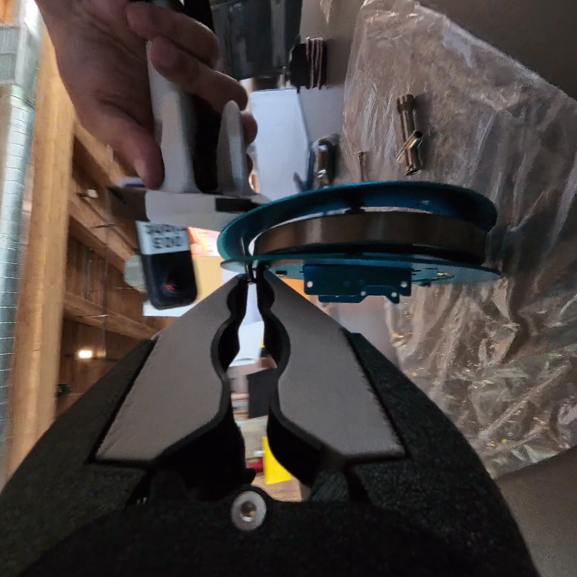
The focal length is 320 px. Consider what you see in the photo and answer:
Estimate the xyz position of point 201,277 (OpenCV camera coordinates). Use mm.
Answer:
(-372, -44, 1305)

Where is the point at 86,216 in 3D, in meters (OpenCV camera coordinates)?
(-2.930, -1.028, 4.344)

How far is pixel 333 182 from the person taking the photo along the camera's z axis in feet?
1.294

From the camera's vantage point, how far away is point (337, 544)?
0.047 m

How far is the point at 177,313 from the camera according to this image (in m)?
1.447

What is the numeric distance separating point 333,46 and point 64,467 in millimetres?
426

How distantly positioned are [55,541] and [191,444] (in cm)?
2.5

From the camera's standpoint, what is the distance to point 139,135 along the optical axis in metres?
0.173

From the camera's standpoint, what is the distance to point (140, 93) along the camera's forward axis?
181 mm

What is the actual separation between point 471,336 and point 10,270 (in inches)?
125.85

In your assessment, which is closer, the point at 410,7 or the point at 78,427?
the point at 78,427

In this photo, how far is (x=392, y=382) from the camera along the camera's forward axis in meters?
0.082

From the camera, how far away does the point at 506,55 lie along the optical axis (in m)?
0.138

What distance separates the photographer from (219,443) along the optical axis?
0.223ft

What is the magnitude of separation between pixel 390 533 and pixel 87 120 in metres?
0.234

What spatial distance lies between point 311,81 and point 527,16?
1.042 ft

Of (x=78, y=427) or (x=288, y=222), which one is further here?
(x=288, y=222)

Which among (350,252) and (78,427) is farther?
(350,252)

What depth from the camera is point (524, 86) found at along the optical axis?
0.428ft

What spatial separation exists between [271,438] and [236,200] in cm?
9.2

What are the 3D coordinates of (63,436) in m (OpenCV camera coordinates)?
(-0.047, 0.031, 0.060)

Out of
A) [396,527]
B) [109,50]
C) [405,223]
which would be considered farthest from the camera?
[109,50]

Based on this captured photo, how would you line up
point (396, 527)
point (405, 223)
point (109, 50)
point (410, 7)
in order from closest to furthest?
point (396, 527) → point (405, 223) → point (109, 50) → point (410, 7)
